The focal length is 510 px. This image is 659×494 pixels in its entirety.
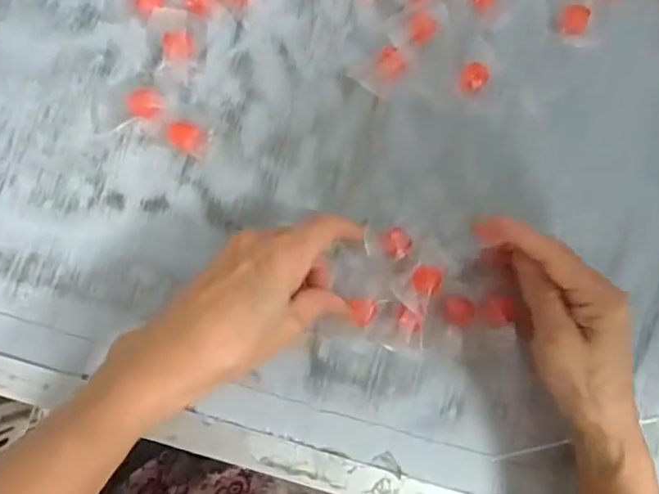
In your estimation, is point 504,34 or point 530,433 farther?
point 504,34

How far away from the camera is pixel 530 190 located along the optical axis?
37.8 centimetres

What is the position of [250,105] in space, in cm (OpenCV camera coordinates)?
(-5.8, -10.5, 38.5)

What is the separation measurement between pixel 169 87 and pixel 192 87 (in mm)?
16

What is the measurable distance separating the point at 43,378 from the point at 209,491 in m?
0.141

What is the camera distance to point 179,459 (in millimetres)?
450

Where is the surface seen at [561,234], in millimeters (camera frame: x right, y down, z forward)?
(173, -10, 374)

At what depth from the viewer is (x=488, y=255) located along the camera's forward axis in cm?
33.9

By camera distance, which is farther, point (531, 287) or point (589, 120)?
point (589, 120)

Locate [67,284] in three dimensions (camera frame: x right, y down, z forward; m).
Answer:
(-0.180, 0.026, 0.368)

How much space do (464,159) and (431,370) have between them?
15.5cm

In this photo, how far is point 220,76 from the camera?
15.27 inches

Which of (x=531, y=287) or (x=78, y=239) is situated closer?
(x=531, y=287)

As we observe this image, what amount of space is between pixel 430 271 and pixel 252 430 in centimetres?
16.2

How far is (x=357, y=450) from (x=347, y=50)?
291mm

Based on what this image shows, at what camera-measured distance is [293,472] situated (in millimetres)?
348

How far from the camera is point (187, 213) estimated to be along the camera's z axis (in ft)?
1.227

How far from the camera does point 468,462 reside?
13.77 inches

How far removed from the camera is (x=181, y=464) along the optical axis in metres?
0.447

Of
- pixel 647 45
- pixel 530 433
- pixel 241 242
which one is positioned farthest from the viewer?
pixel 647 45

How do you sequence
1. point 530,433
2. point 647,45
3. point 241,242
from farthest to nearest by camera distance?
point 647,45
point 530,433
point 241,242

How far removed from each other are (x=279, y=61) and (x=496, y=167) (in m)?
0.181

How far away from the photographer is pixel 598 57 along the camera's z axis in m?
0.381
